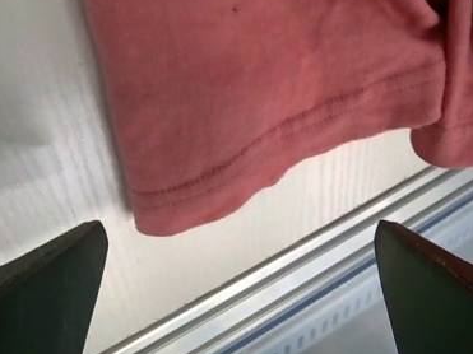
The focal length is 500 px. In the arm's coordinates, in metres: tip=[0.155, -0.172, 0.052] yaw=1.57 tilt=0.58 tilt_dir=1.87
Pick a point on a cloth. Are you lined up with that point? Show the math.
Cloth: pixel (290, 9)
Going straight down, the gripper lands at: (165, 173)
Gap right in the image ≈ 0.051 m
Gap up in the image ≈ 0.046 m
Image right, in the arm's axes = (cos(yaw), sin(yaw)) = (cos(1.57), sin(1.57)) = (0.001, 1.000)
Image up, in the arm's axes = (-sin(yaw), cos(yaw)) = (-1.000, 0.001)
Move = gap right × image right + gap up × image up = 0.051 × (0.001, 1.000) + 0.046 × (-1.000, 0.001) = (-0.046, 0.051) m
Goal = tip + move = (0.155, -0.172) + (-0.046, 0.051) = (0.109, -0.121) m
Length of the move = √((-0.046)² + 0.051²) = 0.069 m
Lined up (within 0.02 m)? 0.069 ≥ 0.02, so no
